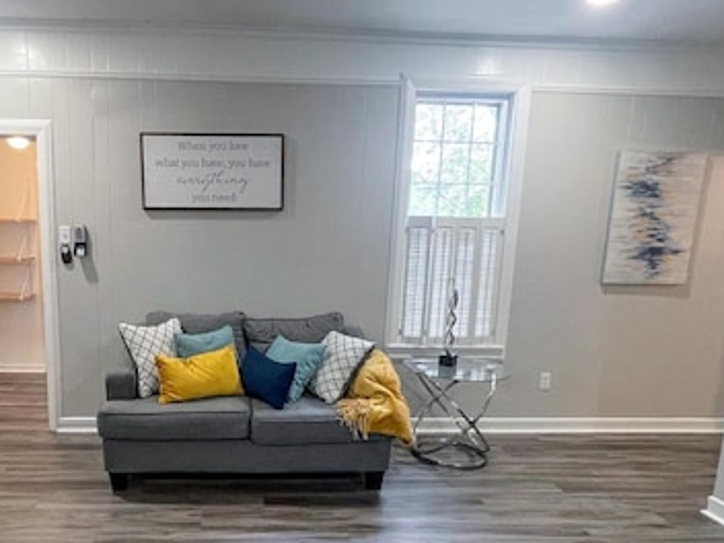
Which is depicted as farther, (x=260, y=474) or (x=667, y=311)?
(x=667, y=311)

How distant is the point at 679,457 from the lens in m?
3.92

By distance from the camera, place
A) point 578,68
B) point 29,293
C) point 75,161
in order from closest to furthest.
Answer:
point 75,161 < point 578,68 < point 29,293

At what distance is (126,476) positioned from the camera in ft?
8.91

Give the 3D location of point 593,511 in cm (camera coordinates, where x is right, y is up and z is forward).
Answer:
(114, -124, 302)

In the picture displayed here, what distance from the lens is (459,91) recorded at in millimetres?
3950

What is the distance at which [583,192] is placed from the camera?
4.15 metres

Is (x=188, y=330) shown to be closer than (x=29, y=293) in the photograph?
Yes

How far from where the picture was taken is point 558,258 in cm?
415

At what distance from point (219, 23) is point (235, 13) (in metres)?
0.20

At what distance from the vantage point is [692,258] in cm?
434

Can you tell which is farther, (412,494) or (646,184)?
(646,184)

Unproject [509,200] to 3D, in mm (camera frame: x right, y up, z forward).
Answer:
(913, 440, 4021)

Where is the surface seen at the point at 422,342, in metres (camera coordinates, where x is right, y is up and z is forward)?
(0.38, -0.51, 3.99)

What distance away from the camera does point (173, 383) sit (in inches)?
113

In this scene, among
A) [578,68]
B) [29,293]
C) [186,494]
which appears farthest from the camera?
[29,293]

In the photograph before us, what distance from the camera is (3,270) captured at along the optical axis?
4755 millimetres

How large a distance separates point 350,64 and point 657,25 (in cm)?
177

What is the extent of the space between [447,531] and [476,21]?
287 centimetres

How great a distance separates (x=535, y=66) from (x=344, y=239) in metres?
1.63

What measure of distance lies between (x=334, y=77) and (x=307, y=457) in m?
2.35

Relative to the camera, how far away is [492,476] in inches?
132

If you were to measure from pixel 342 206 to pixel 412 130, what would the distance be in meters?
0.66
